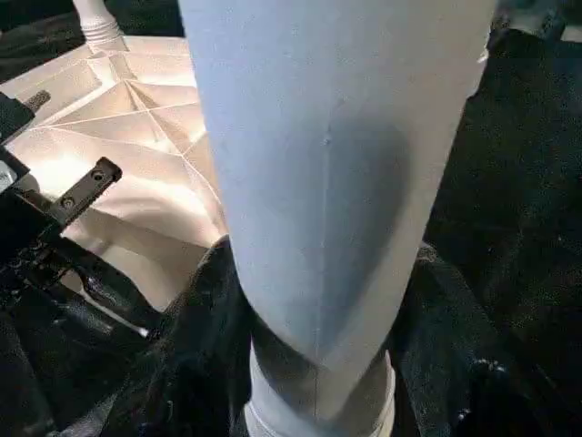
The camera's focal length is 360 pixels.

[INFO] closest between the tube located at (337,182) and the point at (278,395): the tube located at (337,182)
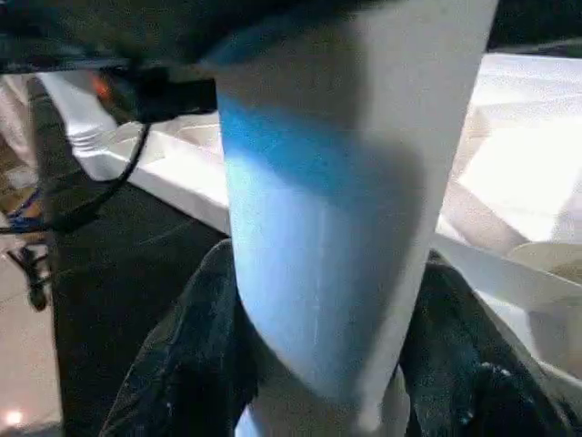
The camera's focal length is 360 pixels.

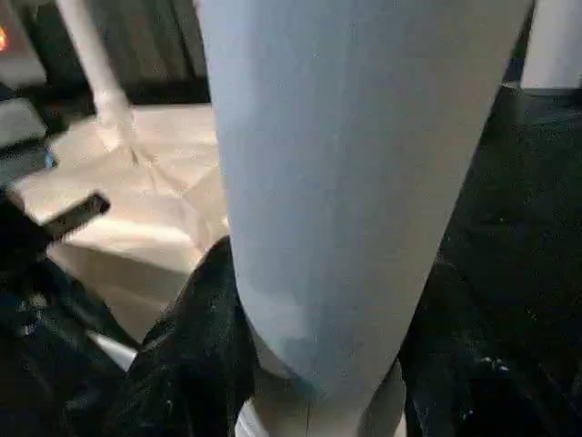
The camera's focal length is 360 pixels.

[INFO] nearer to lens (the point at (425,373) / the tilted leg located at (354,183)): the tilted leg located at (354,183)
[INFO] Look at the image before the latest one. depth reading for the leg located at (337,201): 2 in
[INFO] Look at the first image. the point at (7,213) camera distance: 6 in
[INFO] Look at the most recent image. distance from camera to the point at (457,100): 2 in
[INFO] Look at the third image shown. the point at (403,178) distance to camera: 2 in
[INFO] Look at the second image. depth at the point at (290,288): 3 in
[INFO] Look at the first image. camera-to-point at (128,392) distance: 2 in
